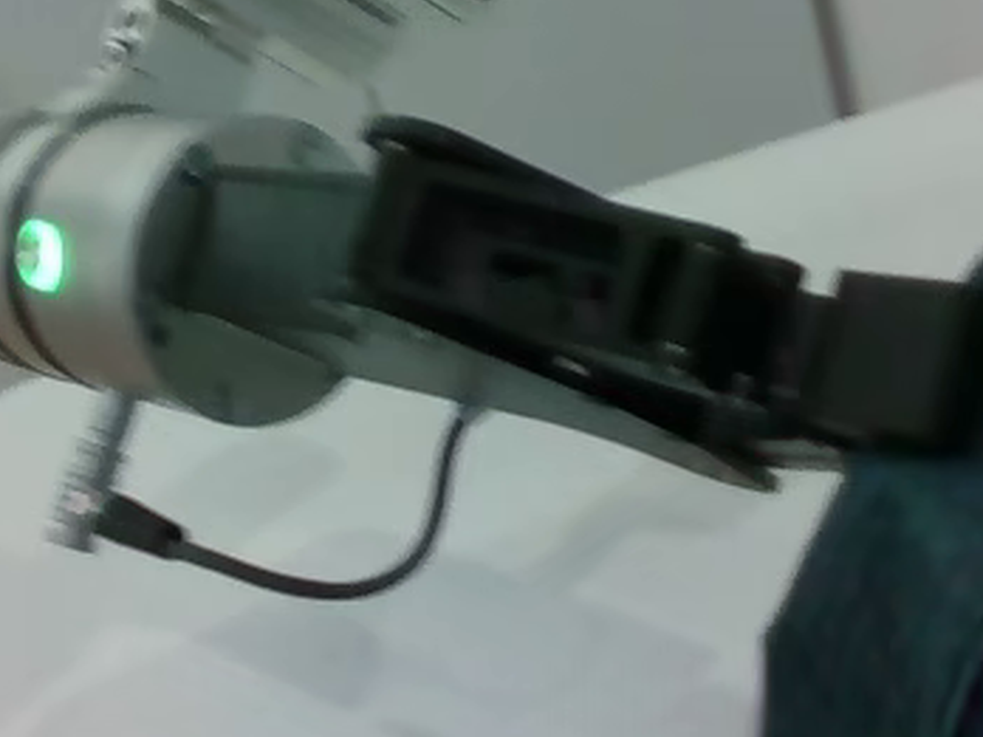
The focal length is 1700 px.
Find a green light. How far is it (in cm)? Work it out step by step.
Location: (43, 261)
Opposite edges: (40, 218), (40, 292)
Apparent size = 292 - 218 = 74 px
Real size ≈ 1.3 cm
Depth = focal length · real size / apparent size = 1700 · 1.3 / 74 = 29.9 cm
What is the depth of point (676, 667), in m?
0.388
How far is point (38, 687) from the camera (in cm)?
45.6
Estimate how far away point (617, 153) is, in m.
1.221
